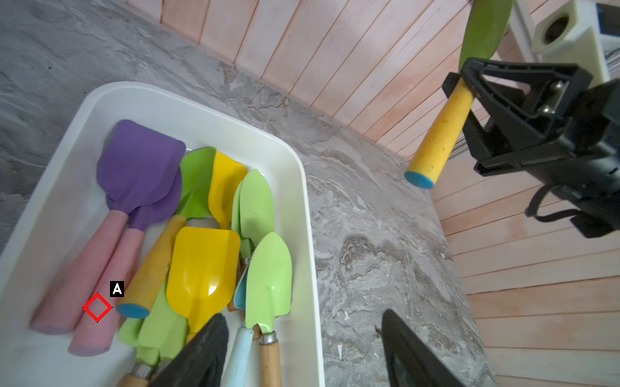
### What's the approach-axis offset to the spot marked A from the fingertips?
0.054 metres

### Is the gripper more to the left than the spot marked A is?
no

